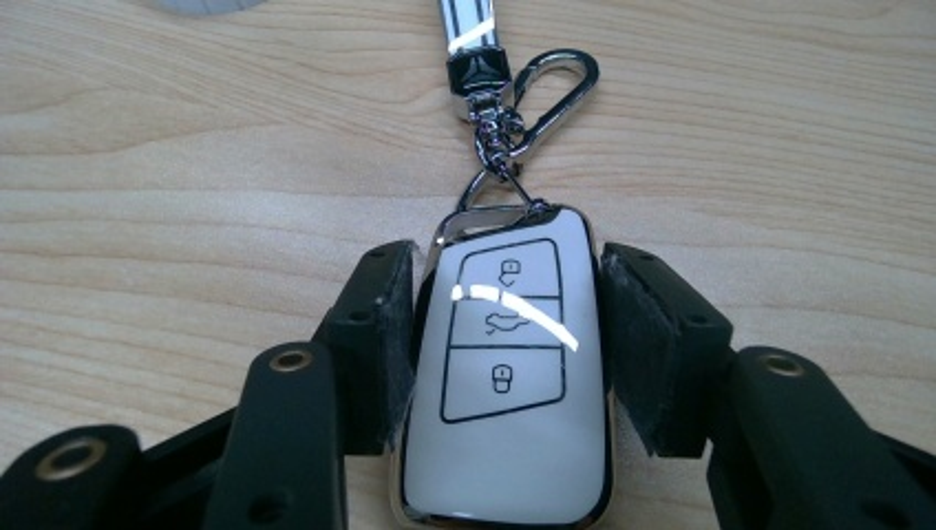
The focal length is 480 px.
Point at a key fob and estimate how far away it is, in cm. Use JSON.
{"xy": [502, 458], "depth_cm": 7.8}
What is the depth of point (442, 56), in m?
0.15
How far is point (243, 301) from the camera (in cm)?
11.4
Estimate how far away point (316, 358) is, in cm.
6.9
